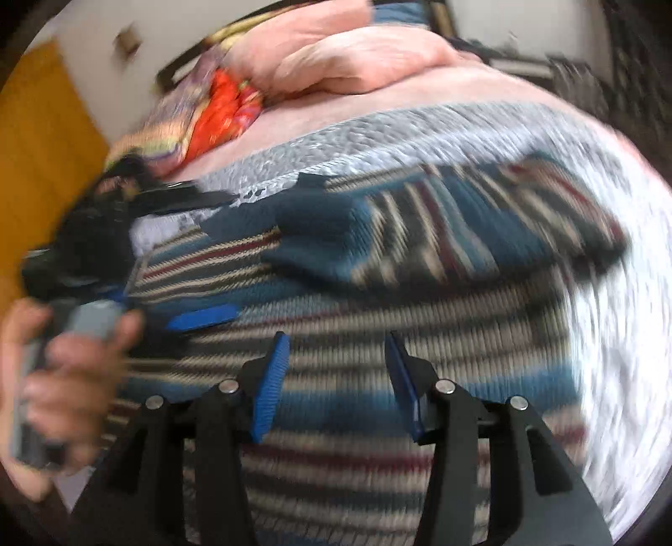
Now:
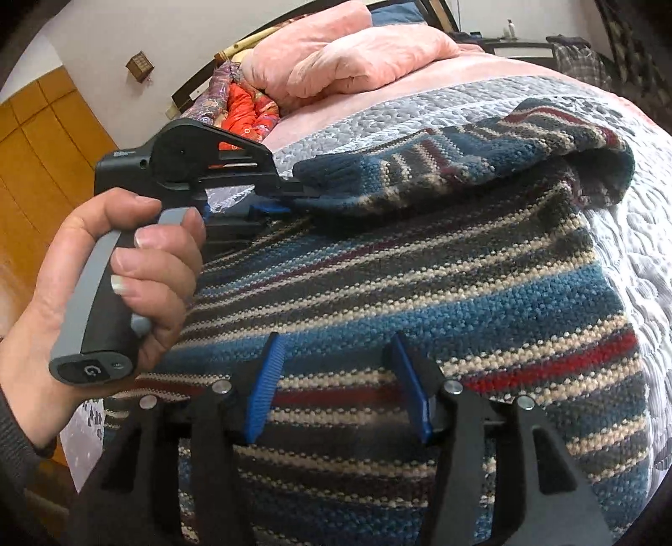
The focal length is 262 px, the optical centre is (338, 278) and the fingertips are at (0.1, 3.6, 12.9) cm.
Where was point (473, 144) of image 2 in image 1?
[475, 206]
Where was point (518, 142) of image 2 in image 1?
[527, 232]
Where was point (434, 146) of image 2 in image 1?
[432, 199]
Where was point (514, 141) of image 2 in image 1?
[523, 228]
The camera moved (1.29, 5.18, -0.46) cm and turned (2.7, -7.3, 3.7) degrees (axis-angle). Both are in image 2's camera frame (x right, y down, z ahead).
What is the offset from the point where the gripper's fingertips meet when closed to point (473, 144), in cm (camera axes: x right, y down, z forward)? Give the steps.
Match in image 1: (475, 206)
Lens distortion: too large to triangulate
Depth ≈ 17.0 cm
Right of the camera ≈ 10.8 cm
Down from the camera ≈ -10.8 cm
Offset = (right, down, depth) - fingertips = (10.8, -10.8, 17.0) - (0.1, 3.6, 12.9) = (10.7, -14.4, 4.1) cm
Would the fingertips close on that exact spot? no
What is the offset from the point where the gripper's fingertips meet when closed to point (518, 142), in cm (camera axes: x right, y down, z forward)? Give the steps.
Match in image 1: (527, 232)
Lens distortion: too large to triangulate
Depth ≈ 13.4 cm
Right of the camera ≈ 12.8 cm
Down from the camera ≈ -9.7 cm
Offset = (right, down, depth) - fingertips = (12.8, -9.7, 13.4) - (0.1, 3.6, 12.9) = (12.7, -13.3, 0.5) cm
Would the fingertips close on that exact spot? no
